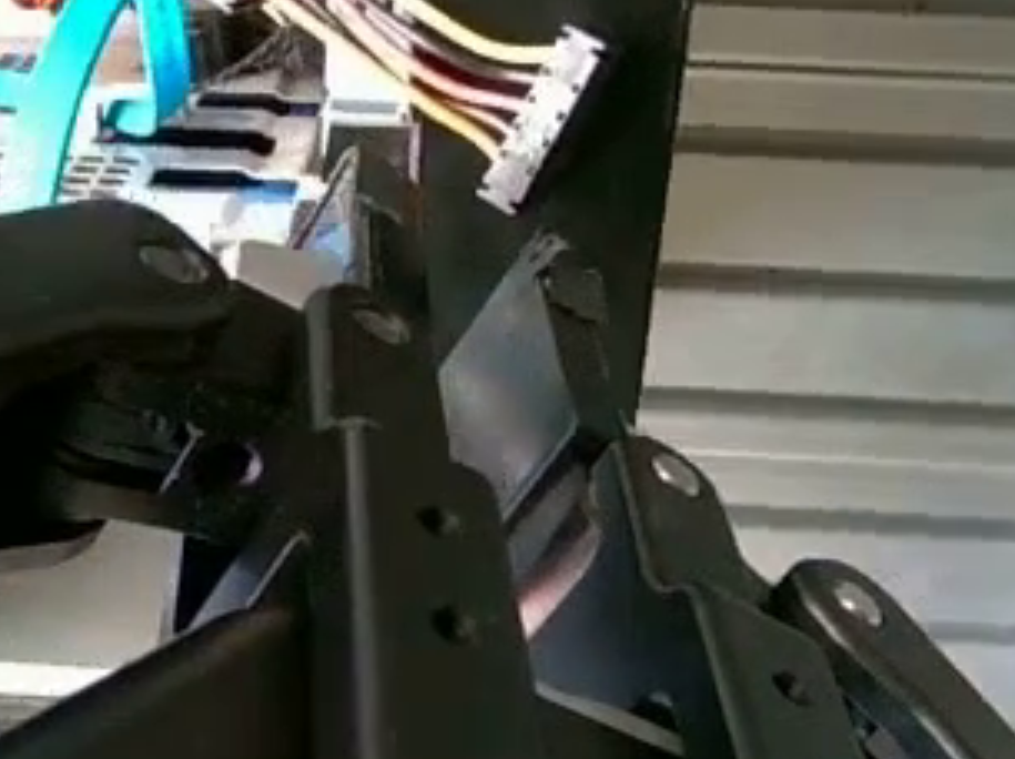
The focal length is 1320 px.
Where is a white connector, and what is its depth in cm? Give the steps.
Pixel: (554, 91)
Edges: (496, 203), (587, 33)
Apparent size = sqrt((587 - 496)^2 + (203 - 33)^2) = 193 px
Actual size ≈ 2.4 cm
Depth = focal length * actual size / apparent size = 1320 * 2.4 / 193 = 16.4 cm
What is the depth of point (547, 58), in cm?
17.0
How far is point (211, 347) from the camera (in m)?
0.12
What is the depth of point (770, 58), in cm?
35.0
